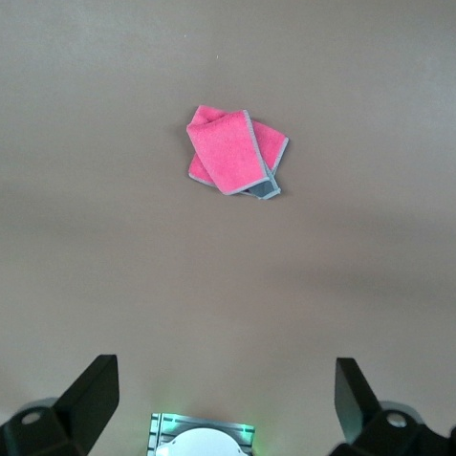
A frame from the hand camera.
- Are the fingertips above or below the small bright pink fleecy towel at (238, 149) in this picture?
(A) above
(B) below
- (B)
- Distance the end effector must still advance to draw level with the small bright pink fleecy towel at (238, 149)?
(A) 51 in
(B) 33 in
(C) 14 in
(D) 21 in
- (C)
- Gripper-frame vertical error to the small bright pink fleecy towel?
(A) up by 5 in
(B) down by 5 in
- (A)
